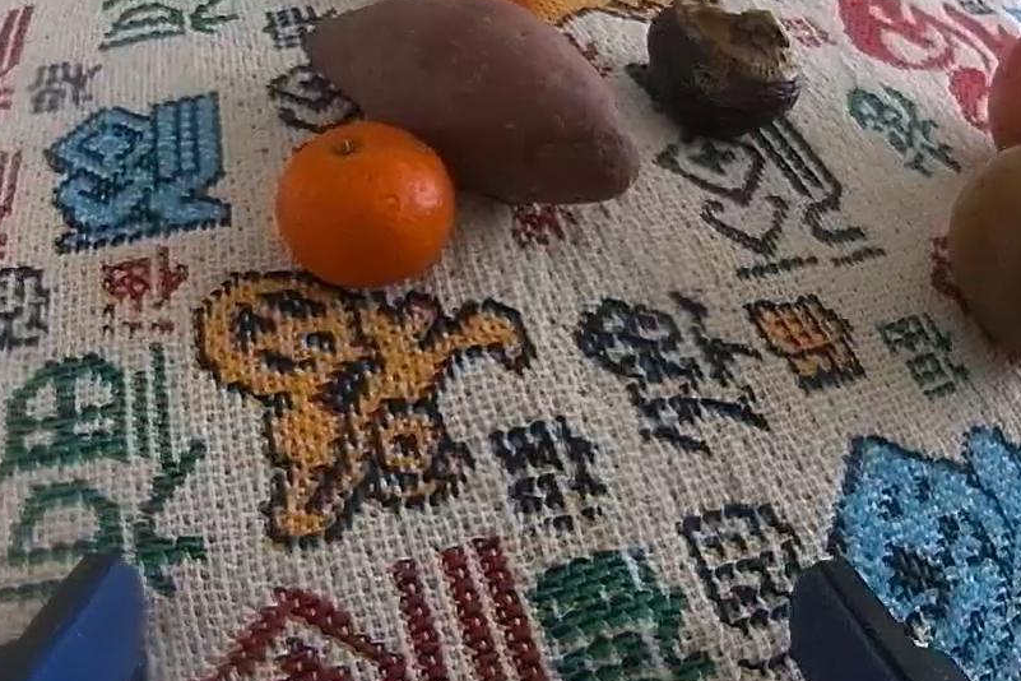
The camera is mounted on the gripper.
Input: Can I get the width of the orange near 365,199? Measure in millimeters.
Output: 33 millimeters
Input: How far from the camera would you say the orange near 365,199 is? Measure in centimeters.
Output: 13.8 centimeters
